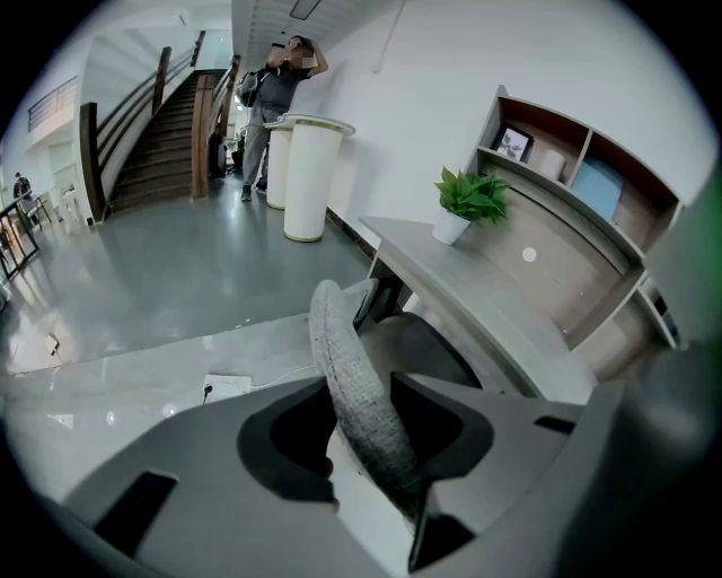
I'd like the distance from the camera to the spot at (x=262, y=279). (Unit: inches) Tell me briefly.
The spot at (x=262, y=279) lies at roughly 29.2 inches from the camera.
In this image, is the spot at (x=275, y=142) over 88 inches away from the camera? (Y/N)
N
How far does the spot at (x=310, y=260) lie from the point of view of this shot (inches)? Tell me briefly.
From the viewpoint of this photo, the spot at (x=310, y=260) is 37.8 inches away.
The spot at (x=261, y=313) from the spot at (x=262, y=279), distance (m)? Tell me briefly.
The straight-line distance between the spot at (x=261, y=313) and the spot at (x=262, y=279) is 0.206 metres.
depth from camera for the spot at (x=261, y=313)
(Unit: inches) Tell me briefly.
From the lens, the spot at (x=261, y=313) is about 24.1 inches away.
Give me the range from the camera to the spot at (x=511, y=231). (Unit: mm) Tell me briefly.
The depth of the spot at (x=511, y=231) is 461 millimetres.
